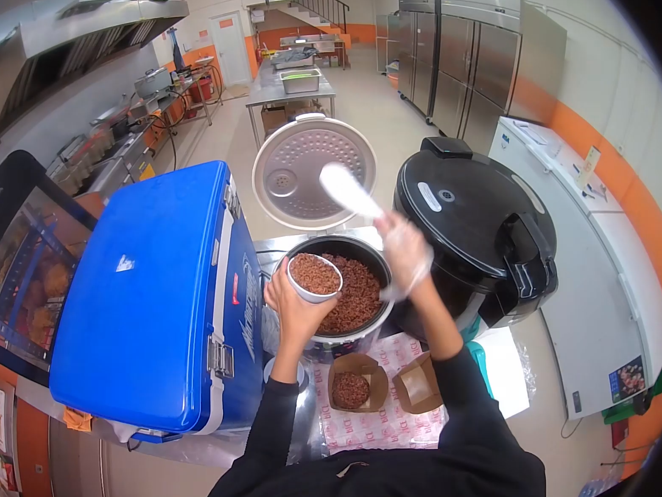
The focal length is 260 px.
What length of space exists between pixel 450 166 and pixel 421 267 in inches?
12.77

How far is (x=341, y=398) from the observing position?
50.6 cm

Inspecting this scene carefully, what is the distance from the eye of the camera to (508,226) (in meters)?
0.390

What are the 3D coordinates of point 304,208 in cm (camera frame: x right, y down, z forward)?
(-5.6, -8.8, 56.2)

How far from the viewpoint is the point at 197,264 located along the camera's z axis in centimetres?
32.9

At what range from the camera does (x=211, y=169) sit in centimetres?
46.6

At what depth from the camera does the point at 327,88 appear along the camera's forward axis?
1.883 meters

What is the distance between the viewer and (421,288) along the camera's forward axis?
0.319 meters

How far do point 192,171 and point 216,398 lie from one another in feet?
1.413

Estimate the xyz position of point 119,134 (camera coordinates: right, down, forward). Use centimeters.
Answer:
(-191.8, -110.4, 166.5)

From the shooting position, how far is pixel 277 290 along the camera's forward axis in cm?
41.0

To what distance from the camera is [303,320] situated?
15.01 inches

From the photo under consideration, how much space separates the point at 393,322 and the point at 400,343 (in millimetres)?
59

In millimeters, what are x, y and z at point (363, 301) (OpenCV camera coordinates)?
(71, 115, 561)

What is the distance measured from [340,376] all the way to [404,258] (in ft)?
1.215

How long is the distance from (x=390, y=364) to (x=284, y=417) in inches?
12.93

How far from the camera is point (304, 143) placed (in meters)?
0.464

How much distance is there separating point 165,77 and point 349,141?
3.491m
